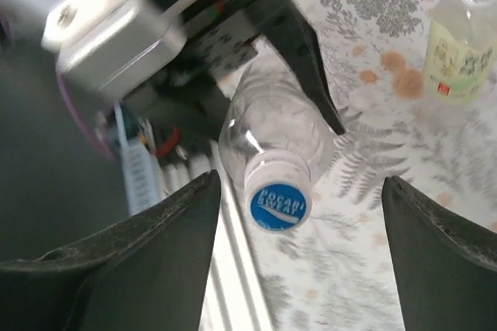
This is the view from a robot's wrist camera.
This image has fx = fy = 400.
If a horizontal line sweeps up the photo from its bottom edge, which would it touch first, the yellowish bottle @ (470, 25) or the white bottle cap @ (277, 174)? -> the white bottle cap
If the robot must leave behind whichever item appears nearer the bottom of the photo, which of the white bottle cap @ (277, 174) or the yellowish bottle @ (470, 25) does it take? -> the yellowish bottle
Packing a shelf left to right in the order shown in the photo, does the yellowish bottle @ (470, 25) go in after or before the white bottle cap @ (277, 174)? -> after
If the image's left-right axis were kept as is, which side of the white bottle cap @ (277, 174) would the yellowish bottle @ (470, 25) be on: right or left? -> right
